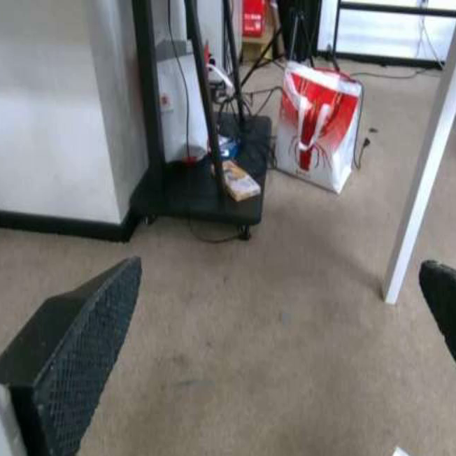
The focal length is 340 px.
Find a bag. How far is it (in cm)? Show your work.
Position in the image: (319, 112)
Endpoints: (278, 122), (356, 133)
Span in the image = √((356 − 278)² + (133 − 122)²) = 79 px
Real span ≈ 29.5 cm
Distance = focal length × real span / span in the image = 340 × 29.5 / 79 = 127.0 cm
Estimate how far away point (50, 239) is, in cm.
105.5
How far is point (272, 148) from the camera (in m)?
1.392
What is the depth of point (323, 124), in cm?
122.4
